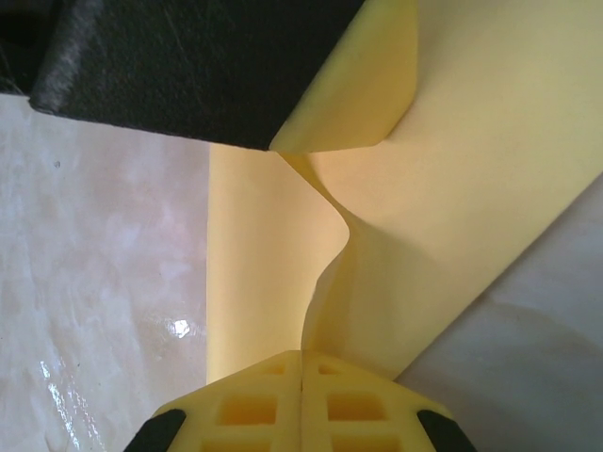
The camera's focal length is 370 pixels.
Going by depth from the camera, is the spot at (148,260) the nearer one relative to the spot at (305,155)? nope
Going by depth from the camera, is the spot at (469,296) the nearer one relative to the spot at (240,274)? yep
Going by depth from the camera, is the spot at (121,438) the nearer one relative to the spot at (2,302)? yep
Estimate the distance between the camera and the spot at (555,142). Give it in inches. 2.8 inches
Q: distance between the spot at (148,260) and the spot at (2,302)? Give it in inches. 4.5 inches
